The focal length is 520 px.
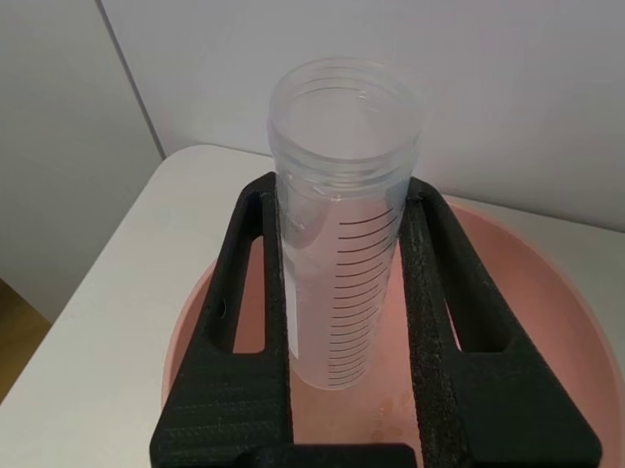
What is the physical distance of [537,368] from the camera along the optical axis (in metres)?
0.078

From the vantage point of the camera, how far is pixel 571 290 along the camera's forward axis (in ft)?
0.615

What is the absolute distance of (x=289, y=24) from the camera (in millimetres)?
246

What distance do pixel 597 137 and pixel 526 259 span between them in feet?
0.289

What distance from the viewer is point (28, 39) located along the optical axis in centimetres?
30.5

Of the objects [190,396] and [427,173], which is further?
[427,173]

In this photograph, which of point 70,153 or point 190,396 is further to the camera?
point 70,153

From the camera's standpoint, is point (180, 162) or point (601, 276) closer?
point (601, 276)

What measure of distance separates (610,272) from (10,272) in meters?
0.767

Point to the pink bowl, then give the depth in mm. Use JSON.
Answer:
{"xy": [536, 303], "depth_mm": 203}

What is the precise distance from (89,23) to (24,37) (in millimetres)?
56

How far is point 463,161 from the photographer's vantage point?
0.287m

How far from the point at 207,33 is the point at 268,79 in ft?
0.129

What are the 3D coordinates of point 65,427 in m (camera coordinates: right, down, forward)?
(-0.120, 0.094, 0.253)

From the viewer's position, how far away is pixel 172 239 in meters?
0.313

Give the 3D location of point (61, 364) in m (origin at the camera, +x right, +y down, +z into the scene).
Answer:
(-0.132, 0.069, 0.272)

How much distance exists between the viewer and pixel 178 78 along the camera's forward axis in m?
0.298

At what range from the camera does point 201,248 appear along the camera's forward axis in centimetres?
30.7
